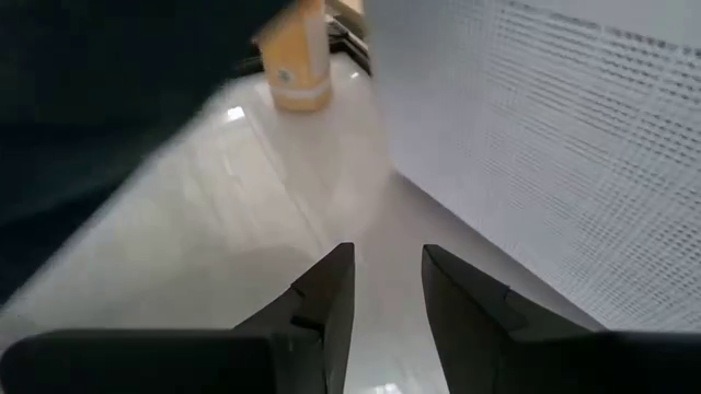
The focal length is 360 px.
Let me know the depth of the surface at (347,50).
roughly 60.8 centimeters

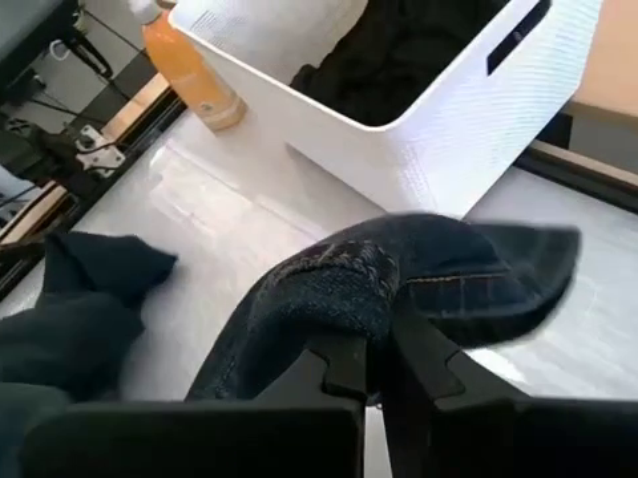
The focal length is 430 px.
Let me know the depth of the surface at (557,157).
roughly 47.3 centimeters

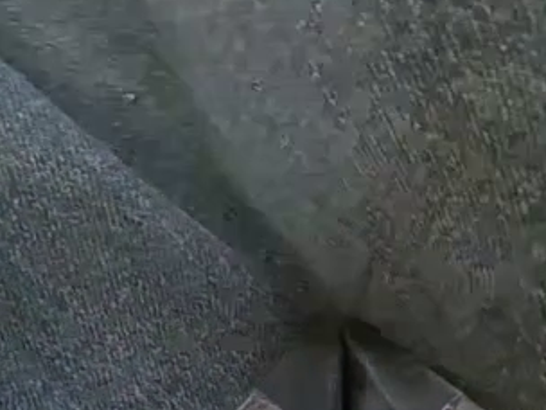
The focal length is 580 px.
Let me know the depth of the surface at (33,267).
roughly 12.1 centimeters

